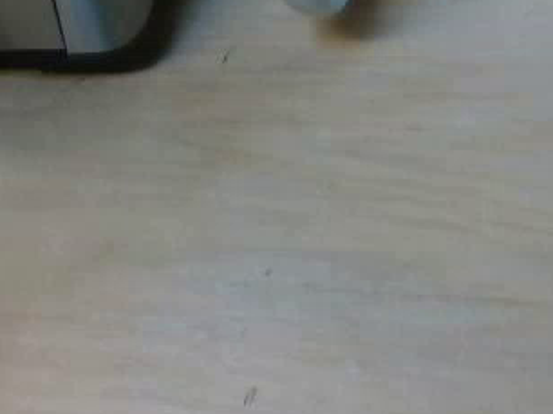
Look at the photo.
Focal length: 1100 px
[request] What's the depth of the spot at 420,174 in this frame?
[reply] 32.8 cm
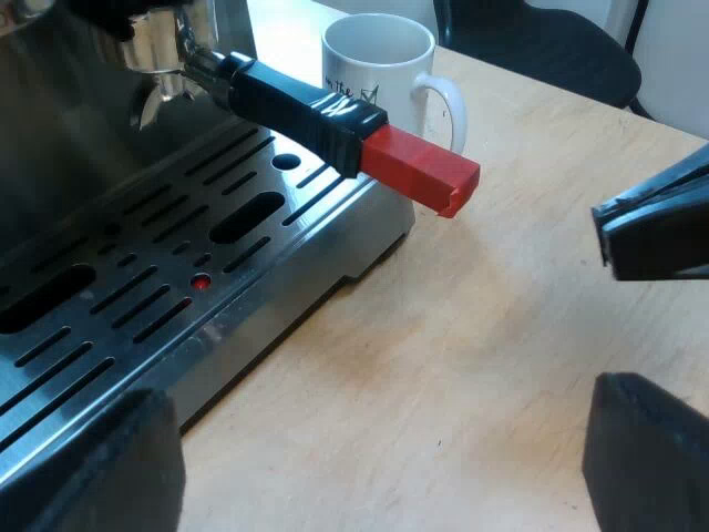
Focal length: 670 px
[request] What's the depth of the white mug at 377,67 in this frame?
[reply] 45.1 cm
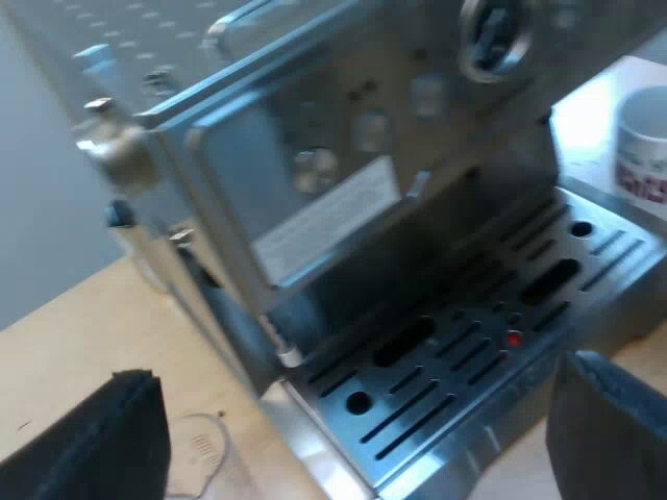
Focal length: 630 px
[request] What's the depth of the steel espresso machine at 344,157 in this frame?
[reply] 24.8 cm
